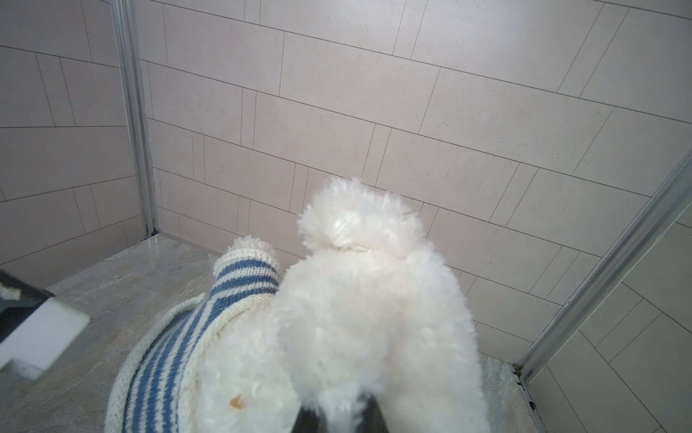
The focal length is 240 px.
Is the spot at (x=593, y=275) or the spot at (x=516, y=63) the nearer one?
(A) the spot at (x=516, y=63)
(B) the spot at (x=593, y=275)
A
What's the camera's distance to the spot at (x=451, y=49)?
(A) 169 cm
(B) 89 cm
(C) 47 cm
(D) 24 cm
C
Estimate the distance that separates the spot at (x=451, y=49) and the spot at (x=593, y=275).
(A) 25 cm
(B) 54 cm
B
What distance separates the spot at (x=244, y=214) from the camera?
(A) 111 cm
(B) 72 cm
B
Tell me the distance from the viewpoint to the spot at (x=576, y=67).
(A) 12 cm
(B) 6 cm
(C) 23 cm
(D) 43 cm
D
